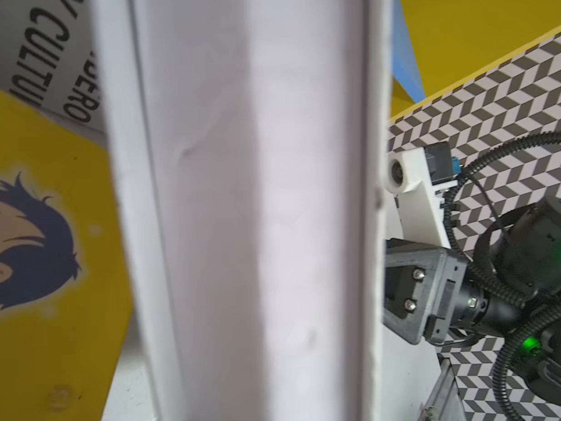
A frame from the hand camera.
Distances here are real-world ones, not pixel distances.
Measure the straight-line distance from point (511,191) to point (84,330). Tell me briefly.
Best guess: 72.8 cm.

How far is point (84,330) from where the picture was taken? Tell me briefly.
12.0 cm or so.

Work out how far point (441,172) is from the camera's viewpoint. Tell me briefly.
26.0 cm, roughly.

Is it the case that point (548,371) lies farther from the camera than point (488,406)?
no

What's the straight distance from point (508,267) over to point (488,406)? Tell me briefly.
About 57.7 cm, straight-line.

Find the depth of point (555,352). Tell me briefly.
About 24.8 cm from the camera.

